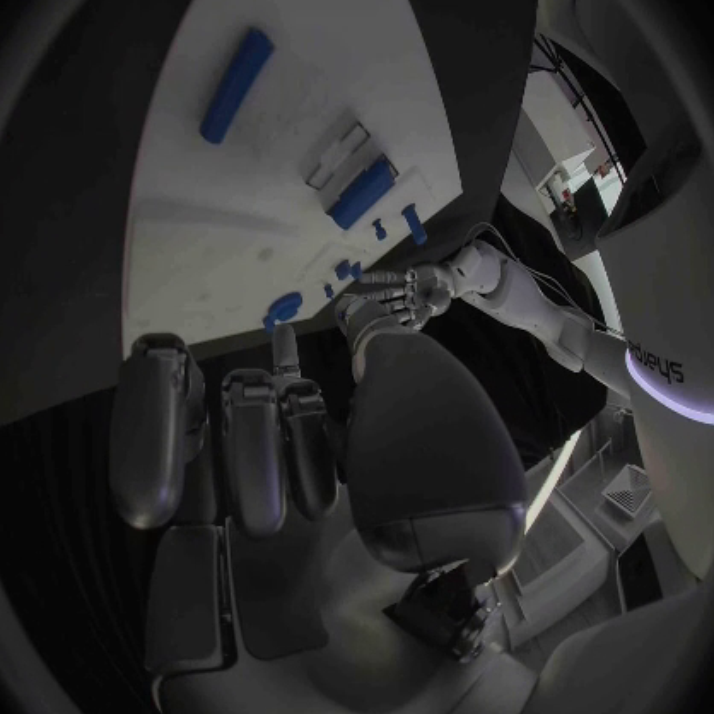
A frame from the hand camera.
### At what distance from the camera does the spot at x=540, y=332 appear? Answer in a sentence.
The depth is 420 millimetres.

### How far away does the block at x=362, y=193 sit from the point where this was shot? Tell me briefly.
About 176 millimetres from the camera.

